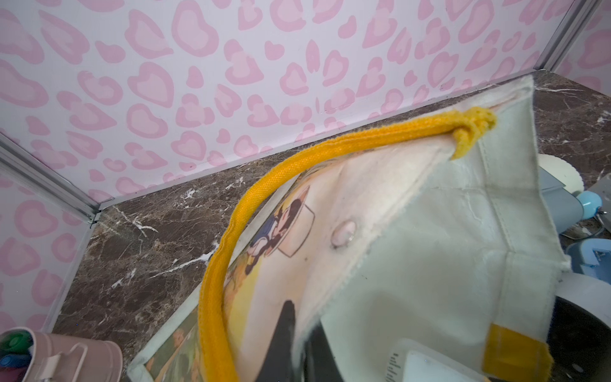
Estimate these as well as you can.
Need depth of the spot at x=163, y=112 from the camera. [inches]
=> 16.9in
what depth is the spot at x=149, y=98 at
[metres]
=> 0.405m
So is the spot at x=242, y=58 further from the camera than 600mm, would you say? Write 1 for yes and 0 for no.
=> 0
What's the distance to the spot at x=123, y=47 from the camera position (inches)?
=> 13.6in
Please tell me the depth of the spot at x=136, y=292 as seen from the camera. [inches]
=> 14.1in
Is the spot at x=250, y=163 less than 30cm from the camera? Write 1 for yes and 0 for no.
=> 0
